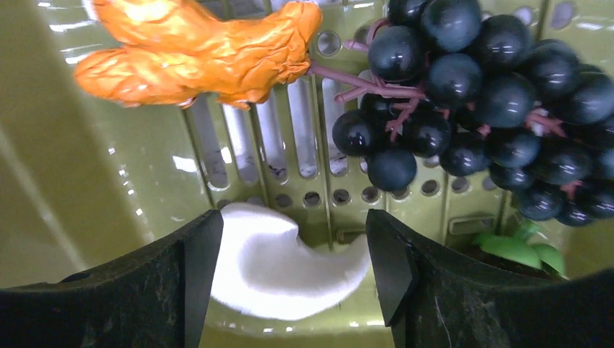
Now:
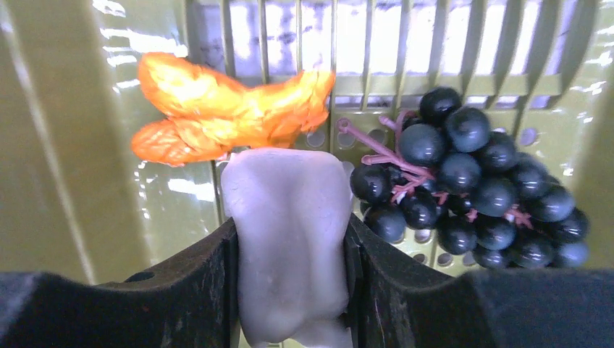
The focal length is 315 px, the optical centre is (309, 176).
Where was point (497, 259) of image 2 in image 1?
[520, 178]
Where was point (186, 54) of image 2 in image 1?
out of view
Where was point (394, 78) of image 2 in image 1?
out of view
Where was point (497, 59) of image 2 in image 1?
out of view
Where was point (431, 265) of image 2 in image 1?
[443, 198]
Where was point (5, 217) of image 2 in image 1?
out of view
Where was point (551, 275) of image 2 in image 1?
on the gripper
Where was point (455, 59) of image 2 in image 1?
out of view
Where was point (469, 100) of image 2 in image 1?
out of view
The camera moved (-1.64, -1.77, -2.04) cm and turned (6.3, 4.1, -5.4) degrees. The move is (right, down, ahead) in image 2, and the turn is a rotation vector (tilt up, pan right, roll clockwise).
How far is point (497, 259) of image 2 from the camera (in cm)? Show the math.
In image 1: (520, 178)
Lens distortion: small
With the camera's turn undone = (520, 178) rotated by (-6.3, -4.1, 5.4) degrees = (488, 230)
Parallax in y = 230 - 259 = -29 px
Pixels from centre = 230 - 176 = 54 px
Depth = (focal length * move down - pixels from centre * move ahead) / parallax = (315 * (-1.77) - 54 * (-2.04)) / (-29) = (-557.55 - (-110.16)) / (-29) = -447.39 / (-29) = 15.4 cm
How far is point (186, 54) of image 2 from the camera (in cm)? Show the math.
In image 1: out of view, so can't triangulate
Depth by eye ≈ 14.4 cm
